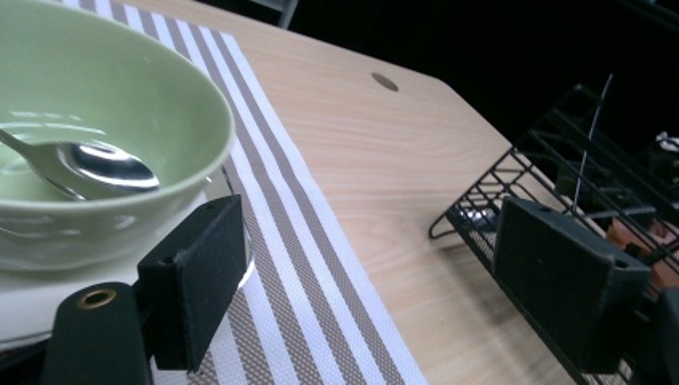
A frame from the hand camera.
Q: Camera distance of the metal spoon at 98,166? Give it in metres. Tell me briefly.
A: The camera sees the metal spoon at 98,166 at a depth of 0.161 m.
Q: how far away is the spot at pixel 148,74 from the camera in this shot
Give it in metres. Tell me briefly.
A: Relative to the camera, the spot at pixel 148,74 sits at a depth of 0.175 m.
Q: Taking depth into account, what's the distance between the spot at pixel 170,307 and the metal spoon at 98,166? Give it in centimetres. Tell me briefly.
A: Going straight from the spot at pixel 170,307 to the metal spoon at 98,166 covers 13.1 cm.
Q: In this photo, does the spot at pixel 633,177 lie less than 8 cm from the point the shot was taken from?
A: No
